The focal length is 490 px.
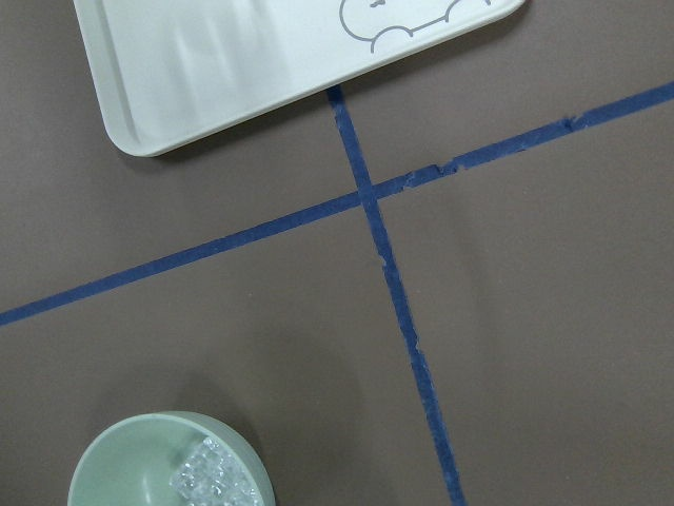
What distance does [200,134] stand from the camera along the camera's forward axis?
1.115ft

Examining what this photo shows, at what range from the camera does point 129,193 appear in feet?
1.186

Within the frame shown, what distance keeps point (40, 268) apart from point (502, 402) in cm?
35.1

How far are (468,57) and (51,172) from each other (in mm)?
319

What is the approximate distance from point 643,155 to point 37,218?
42.6 cm

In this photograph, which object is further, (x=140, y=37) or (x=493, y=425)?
(x=140, y=37)

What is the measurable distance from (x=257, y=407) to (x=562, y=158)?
0.838ft

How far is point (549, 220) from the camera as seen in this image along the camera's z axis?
29.6 centimetres

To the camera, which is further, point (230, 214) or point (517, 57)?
point (230, 214)

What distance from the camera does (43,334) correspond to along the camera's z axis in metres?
0.376

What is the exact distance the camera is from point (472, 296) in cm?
30.5

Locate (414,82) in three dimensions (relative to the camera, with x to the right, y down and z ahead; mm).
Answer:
(49, -109, 315)

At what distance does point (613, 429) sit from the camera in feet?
0.940

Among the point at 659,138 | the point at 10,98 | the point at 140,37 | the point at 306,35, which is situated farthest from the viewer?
the point at 10,98

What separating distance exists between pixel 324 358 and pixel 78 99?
0.272 metres

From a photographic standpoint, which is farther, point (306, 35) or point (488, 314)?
point (306, 35)

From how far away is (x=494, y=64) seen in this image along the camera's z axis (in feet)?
0.999

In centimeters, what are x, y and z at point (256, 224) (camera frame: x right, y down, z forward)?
(-5.7, -1.9, 33.8)

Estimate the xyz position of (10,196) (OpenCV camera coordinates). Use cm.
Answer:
(-26.1, -4.4, 38.6)

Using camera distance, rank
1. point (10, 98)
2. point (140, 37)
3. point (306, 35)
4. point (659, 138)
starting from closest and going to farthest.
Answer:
1. point (659, 138)
2. point (306, 35)
3. point (140, 37)
4. point (10, 98)

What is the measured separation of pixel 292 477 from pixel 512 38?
31.8 cm

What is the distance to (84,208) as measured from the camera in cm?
37.0

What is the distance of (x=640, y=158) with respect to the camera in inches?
11.23
